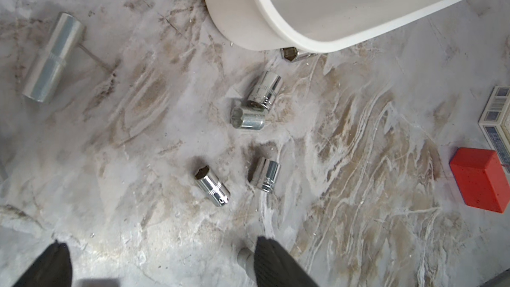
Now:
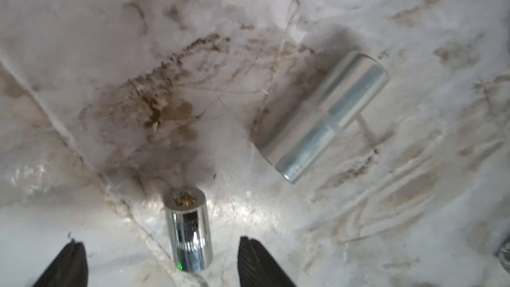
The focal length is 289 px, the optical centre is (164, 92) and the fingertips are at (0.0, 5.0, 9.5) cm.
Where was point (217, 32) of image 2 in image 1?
out of view
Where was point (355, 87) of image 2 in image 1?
[62, 31]
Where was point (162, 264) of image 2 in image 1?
out of view
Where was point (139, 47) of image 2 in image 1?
out of view
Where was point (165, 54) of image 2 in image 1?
out of view
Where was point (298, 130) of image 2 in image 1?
[37, 68]
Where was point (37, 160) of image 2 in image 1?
out of view
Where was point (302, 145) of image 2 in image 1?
[43, 77]
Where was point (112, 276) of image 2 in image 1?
out of view
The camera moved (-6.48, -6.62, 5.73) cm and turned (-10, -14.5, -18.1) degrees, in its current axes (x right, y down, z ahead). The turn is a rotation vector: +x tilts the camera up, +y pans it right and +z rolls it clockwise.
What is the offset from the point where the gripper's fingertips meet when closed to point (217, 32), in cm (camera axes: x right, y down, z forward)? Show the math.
In image 1: out of view, so can't triangulate
Depth by eye ≈ 10.4 cm
Right of the camera ≈ 1.9 cm
Down from the camera ≈ -2.0 cm
Offset = (right, down, depth) − fingertips = (1.9, -2.0, 10.4) − (0.0, 5.0, 9.5) = (1.9, -7.0, 0.9) cm
Between the fingers? no
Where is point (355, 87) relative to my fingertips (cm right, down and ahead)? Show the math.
In image 1: (62, 31)
Lens distortion: small
Corrected for the turn = (62, 31) rotated by (10, 14.5, 18.1) degrees = (166, -38)
Shift in x = 166 − 355 = -189 px
Pixels from centre = 166 − 164 = 2 px
Depth = (focal length × move right − pixels from centre × move ahead) ÷ shift = (289 × (-6.48) − 2 × 5.73) ÷ (-189) = (-1872.72 − 11.46) ÷ (-189) = -1884.18 ÷ (-189) = 10.0 cm
Right of the camera = (x − centre x) × depth ÷ focal length = (355 − 164) × 10.0 ÷ 289 = 6.6 cm
Down from the camera = (y − centre y) × depth ÷ focal length = (87 − 92) × 10.0 ÷ 289 = -0.2 cm
Offset = (right, down, depth) − fingertips = (6.6, -0.2, 10.0) − (0.0, 5.0, 9.5) = (6.6, -5.2, 0.5) cm
Between the fingers? no
